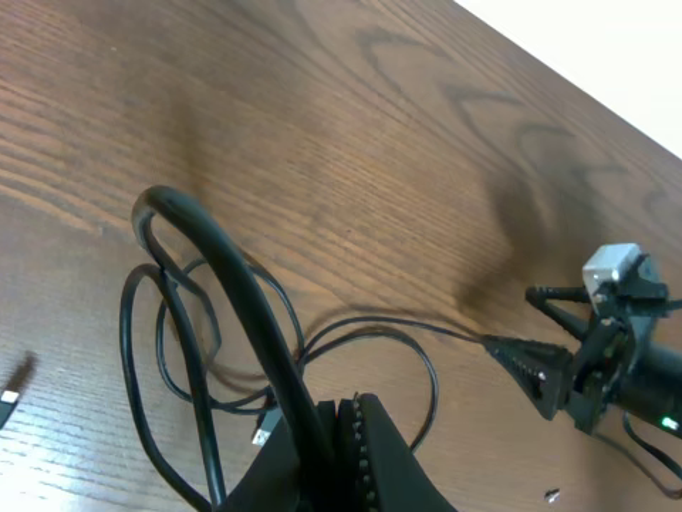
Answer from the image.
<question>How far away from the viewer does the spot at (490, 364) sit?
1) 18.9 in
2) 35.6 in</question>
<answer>1)</answer>
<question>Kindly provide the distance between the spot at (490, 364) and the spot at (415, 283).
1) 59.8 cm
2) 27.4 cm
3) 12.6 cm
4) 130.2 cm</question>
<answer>3)</answer>
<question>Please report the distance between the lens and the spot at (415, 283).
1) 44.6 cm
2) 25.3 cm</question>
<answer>1)</answer>
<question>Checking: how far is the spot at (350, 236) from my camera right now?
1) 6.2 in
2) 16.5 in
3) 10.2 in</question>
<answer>2)</answer>
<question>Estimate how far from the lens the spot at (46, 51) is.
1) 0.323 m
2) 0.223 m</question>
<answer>1)</answer>
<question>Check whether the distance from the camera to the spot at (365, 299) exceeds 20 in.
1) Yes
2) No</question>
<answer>2)</answer>
